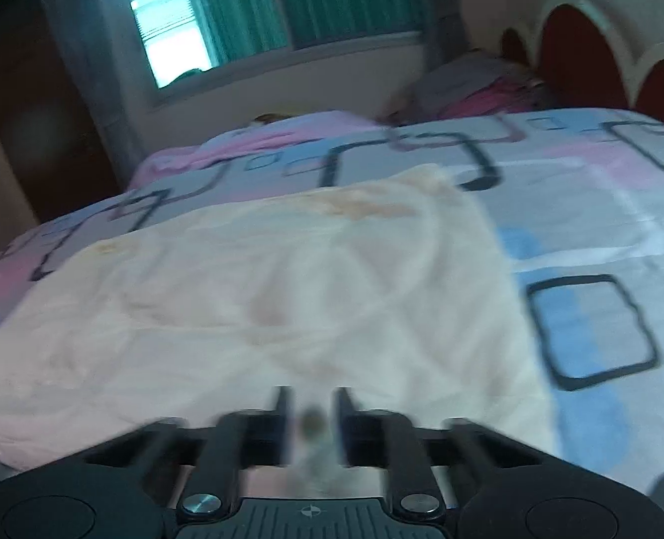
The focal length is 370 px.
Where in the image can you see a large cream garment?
(262, 287)

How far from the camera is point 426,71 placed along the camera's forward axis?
1819 millimetres

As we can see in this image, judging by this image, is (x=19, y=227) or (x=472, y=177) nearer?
(x=472, y=177)

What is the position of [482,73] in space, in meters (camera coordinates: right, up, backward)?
(0.643, 0.850, -1.339)

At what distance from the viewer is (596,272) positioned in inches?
11.10

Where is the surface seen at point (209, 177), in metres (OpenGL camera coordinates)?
(-0.244, 0.190, -0.707)

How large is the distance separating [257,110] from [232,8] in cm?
78.4

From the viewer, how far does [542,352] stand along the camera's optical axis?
235 millimetres

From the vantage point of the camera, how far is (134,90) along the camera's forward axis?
1783 millimetres

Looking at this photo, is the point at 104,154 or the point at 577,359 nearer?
the point at 577,359

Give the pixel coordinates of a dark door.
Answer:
(13,88)

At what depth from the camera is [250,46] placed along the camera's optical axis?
78.53 inches

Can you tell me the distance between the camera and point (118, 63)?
65.51 inches

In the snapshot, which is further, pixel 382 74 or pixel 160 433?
pixel 382 74

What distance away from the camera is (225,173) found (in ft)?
2.30

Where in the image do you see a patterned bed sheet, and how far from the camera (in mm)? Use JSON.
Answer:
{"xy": [610, 212], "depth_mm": 350}

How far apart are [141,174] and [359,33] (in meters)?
1.38

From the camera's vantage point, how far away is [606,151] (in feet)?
1.59

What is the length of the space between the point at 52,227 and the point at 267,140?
1.985 ft

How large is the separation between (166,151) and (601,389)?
151.5 centimetres
